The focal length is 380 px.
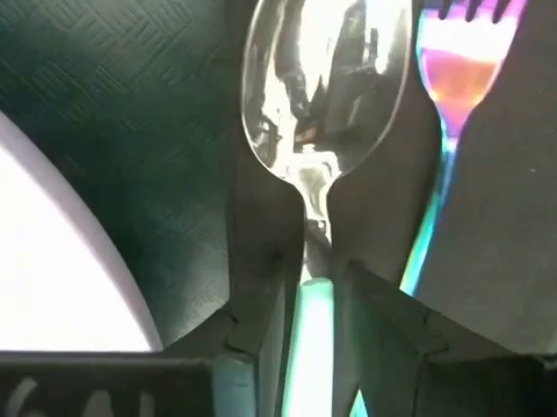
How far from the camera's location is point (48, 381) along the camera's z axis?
0.116ft

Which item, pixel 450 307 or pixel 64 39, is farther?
pixel 450 307

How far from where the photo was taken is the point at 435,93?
98mm

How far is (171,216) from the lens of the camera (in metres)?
0.110

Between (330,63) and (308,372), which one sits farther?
(308,372)

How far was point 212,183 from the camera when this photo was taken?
106 mm

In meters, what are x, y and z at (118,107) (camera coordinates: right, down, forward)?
(-0.041, -0.026, 0.096)

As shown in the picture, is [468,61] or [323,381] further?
[323,381]

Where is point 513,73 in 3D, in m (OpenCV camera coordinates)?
(0.063, -0.036, 0.100)

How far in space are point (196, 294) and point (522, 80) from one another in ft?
0.372

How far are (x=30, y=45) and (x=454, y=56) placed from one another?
103 mm

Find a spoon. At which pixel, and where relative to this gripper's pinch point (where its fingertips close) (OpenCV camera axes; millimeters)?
[324, 86], offset (1, -50, -15)

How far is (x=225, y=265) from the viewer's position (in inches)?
4.63

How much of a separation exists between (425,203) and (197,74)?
0.241 ft

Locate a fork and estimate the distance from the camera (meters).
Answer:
[449, 138], 0.104 meters

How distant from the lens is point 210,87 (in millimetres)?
95

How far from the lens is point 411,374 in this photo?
0.205 ft

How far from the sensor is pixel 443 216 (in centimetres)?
11.6
